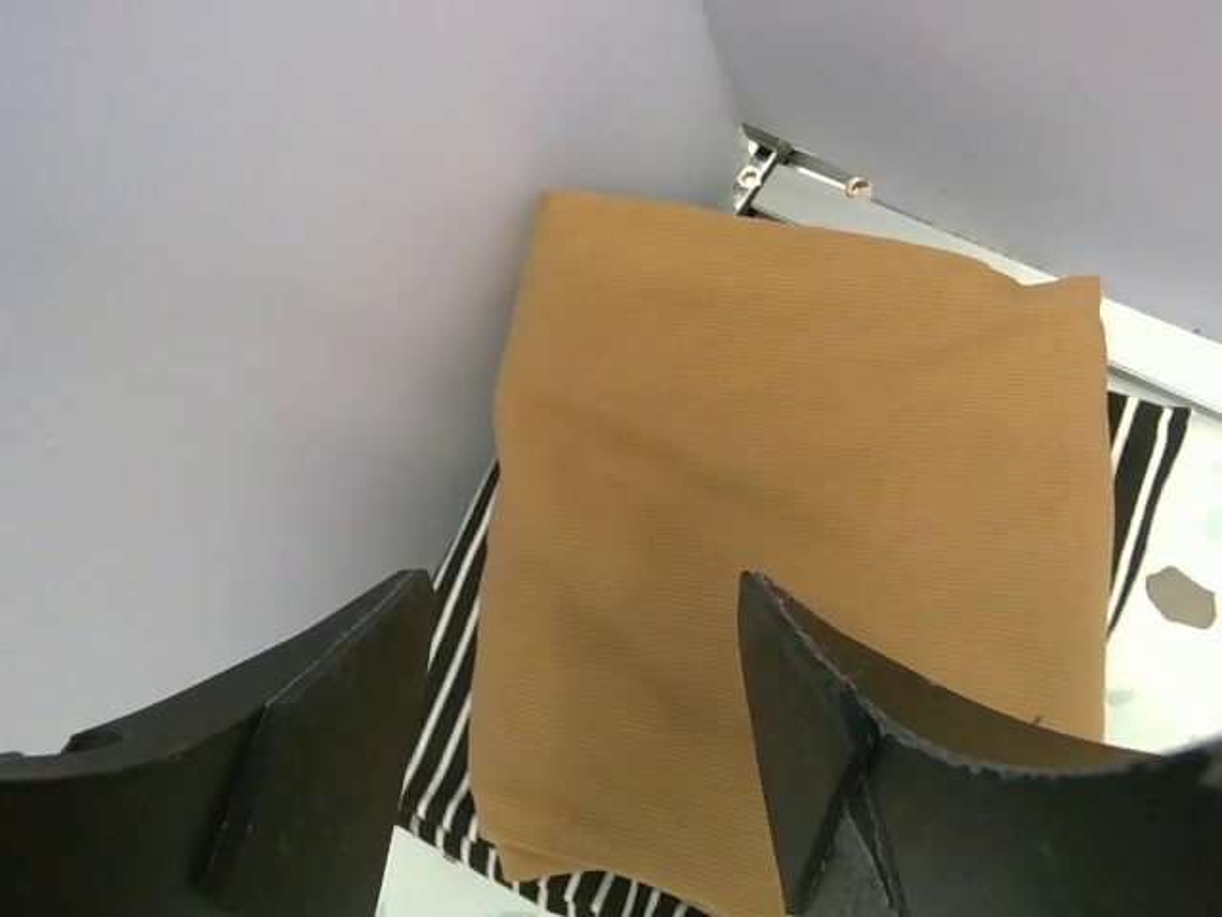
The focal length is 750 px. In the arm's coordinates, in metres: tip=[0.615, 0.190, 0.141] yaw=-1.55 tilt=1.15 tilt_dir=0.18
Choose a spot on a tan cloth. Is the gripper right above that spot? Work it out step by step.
Tan cloth: pixel (860, 419)
Spot straight below the gripper: (677, 617)
Gap right in the picture ≈ 0.055 m
Gap up in the picture ≈ 0.055 m
Picture right, in the arm's axes = (cos(yaw), sin(yaw)) = (cos(-1.55), sin(-1.55)) = (0.021, -1.000)
Picture up, in the arm's axes = (-sin(yaw), cos(yaw)) = (1.000, 0.021)
Move = gap right · picture right + gap up · picture up = 0.055 · (0.021, -1.000) + 0.055 · (1.000, 0.021) = (0.056, -0.054) m
Goal = tip + move = (0.615, 0.190) + (0.056, -0.054) = (0.671, 0.136) m
Length of the move = √(0.056² + (-0.054)²) = 0.078 m
Lined up (within 0.02 m)? 0.078 ≥ 0.02, so no
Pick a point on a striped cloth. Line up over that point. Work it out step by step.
Striped cloth: pixel (1148, 430)
Spot straight below the gripper: (677, 617)
Gap right in the picture ≈ 0.136 m
Gap up in the picture ≈ 0.052 m
Picture right, in the arm's axes = (cos(yaw), sin(yaw)) = (cos(-1.55), sin(-1.55)) = (0.021, -1.000)
Picture up, in the arm's axes = (-sin(yaw), cos(yaw)) = (1.000, 0.021)
Move = gap right · picture right + gap up · picture up = 0.136 · (0.021, -1.000) + 0.052 · (1.000, 0.021) = (0.055, -0.135) m
Goal = tip + move = (0.615, 0.190) + (0.055, -0.135) = (0.670, 0.055) m
Length of the move = √(0.055² + (-0.135)²) = 0.146 m
Lined up to begin with (within 0.02 m)? 0.146 ≥ 0.02, so no
